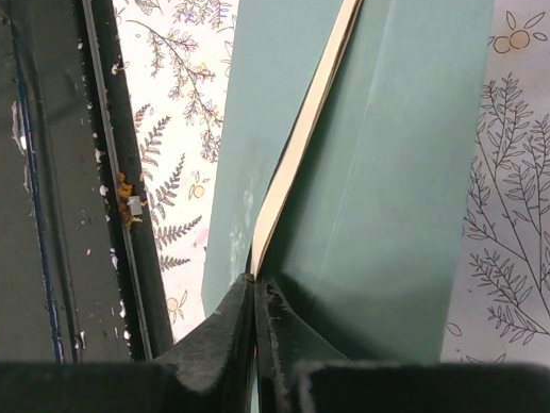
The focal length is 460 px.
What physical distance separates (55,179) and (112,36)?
0.366ft

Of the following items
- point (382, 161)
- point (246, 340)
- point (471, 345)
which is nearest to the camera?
point (246, 340)

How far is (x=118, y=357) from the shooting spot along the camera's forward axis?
29.4 cm

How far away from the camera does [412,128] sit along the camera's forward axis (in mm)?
107

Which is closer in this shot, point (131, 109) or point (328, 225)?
point (328, 225)

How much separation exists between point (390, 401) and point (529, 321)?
0.22m

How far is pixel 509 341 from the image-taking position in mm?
222

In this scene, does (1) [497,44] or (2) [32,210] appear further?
(2) [32,210]

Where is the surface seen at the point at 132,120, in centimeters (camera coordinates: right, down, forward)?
(-9.9, -5.9, 31.9)

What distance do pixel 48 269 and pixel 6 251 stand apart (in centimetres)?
4.3

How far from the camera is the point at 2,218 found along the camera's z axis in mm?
341

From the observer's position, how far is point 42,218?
0.33 m

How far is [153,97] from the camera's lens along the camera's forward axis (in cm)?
31.2

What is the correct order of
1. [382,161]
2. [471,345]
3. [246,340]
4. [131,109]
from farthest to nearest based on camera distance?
[131,109] → [471,345] → [382,161] → [246,340]

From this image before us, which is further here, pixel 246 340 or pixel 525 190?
pixel 525 190

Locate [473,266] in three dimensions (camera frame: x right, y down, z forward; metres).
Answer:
(0.099, 0.030, 0.232)

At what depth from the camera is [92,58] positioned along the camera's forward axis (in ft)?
1.12

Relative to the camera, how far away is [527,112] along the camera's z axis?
0.767 ft

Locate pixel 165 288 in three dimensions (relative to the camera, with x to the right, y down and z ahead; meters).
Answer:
(-0.070, 0.053, 0.290)

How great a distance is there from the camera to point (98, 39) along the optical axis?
1.112 feet

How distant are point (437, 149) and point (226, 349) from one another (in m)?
0.06

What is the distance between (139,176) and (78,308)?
0.330ft

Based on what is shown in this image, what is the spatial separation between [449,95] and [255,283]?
0.07 m
